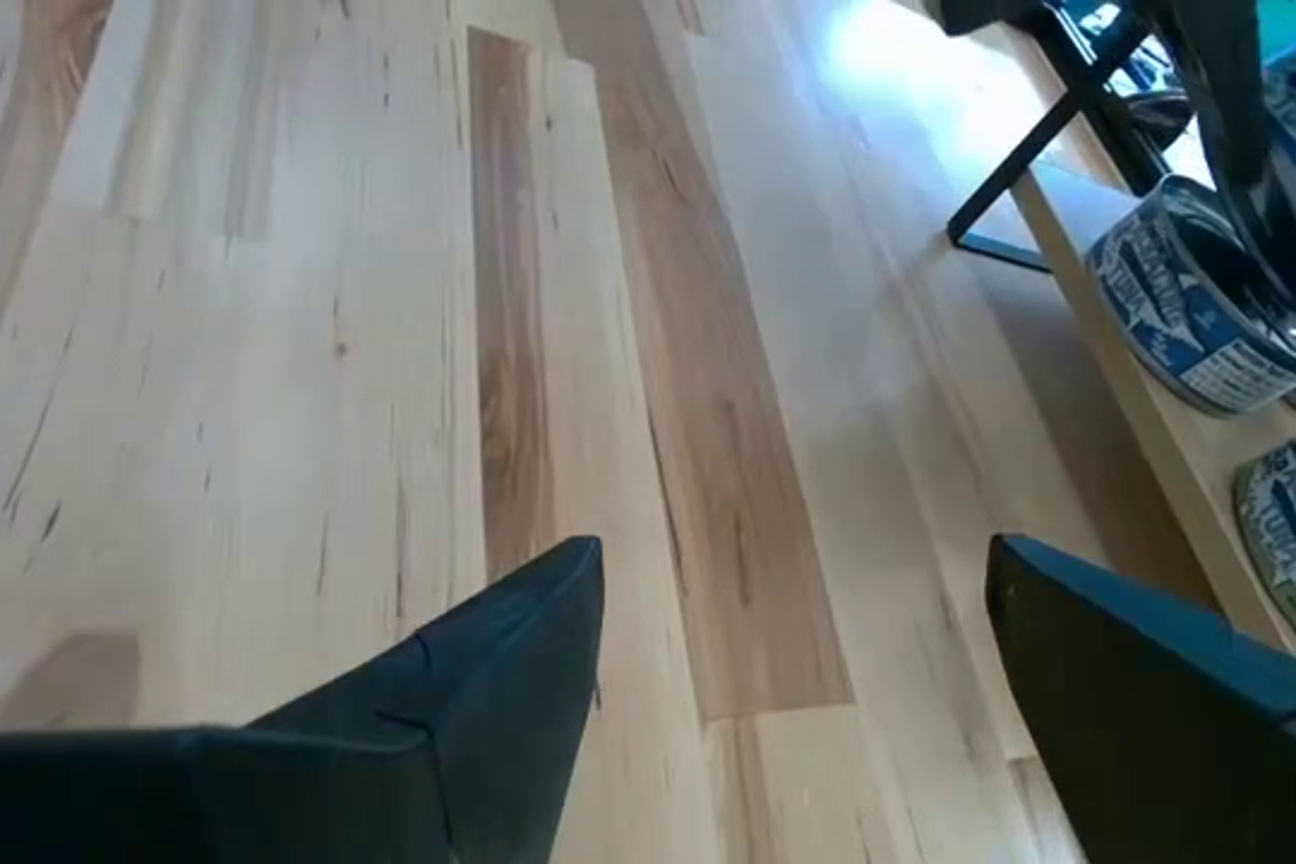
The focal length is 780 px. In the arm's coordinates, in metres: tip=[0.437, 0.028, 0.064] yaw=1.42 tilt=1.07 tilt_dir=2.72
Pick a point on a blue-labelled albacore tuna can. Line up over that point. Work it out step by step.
Blue-labelled albacore tuna can: pixel (1232, 356)
Going straight down, the gripper lands at: (627, 714)
Error right in the picture ~ 0.166 m
Error up in the picture ~ 0.116 m
Picture right, in the arm's axes = (cos(yaw), sin(yaw)) = (cos(1.42), sin(1.42)) = (0.150, 0.989)
Picture up, in the arm's axes = (-sin(yaw), cos(yaw)) = (-0.989, 0.150)
Move = error right * picture right + error up * picture up = 0.166 * (0.150, 0.989) + 0.116 * (-0.989, 0.150) = (-0.090, 0.182) m
New position = tip + move = (0.437, 0.028) + (-0.090, 0.182) = (0.347, 0.210) m
Distance to move = sqrt((-0.090)**2 + 0.182**2) = 0.203 m
Lined up already (within 0.02 m)? 0.203 >= 0.02, so no
